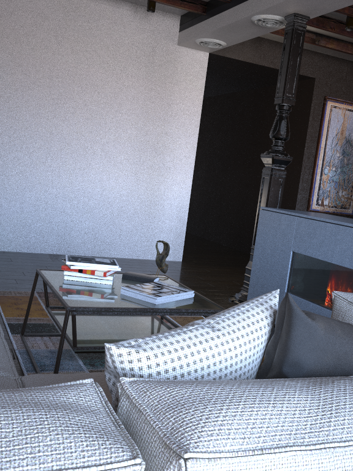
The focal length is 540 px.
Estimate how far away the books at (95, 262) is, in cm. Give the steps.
Opposite edges: (65, 261), (118, 265)
True size ≈ 27.7 cm
Size in pixels = √((118 − 65)² + (265 − 261)²) = 53 px
Depth = focal length × true size / size in pixels = 540 × 27.7 / 53 = 282.2 cm
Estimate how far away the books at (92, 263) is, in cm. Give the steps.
Opposite edges: (64, 261), (119, 265)
True size ≈ 28.4 cm
Size in pixels = √((119 − 64)² + (265 − 261)²) = 55 px
Depth = focal length × true size / size in pixels = 540 × 28.4 / 55 = 278.8 cm
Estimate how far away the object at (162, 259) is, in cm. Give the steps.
Opposite edges: (164, 241), (163, 274)
True size ≈ 18.9 cm
Size in pixels = √((164 − 163)² + (274 − 241)²) = 33 px
Depth = focal length × true size / size in pixels = 540 × 18.9 / 33 = 309.3 cm
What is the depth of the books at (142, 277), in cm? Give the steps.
Opposite edges: (122, 275), (158, 279)
True size ≈ 20.0 cm
Size in pixels = √((158 − 122)² + (279 − 275)²) = 36 px
Depth = focal length × true size / size in pixels = 540 × 20.0 / 36 = 300.0 cm
